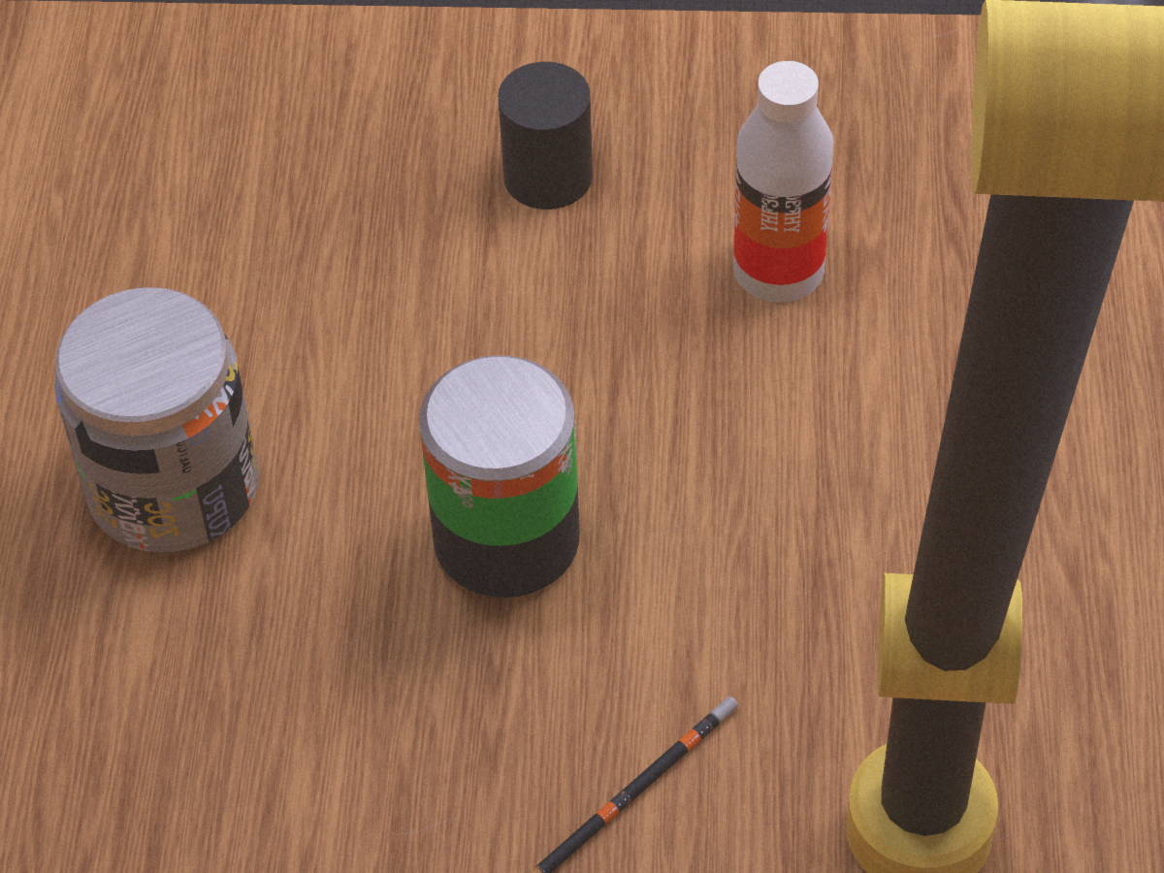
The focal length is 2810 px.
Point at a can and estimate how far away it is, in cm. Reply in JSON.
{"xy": [501, 475], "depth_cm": 131.2}
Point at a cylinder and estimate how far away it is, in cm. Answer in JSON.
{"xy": [545, 135], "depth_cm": 150.1}
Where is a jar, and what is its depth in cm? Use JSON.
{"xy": [156, 419], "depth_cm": 133.2}
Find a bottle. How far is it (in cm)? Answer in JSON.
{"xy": [783, 187], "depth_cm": 143.2}
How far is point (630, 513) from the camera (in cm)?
142.8
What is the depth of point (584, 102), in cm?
150.8
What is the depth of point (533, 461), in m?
1.315
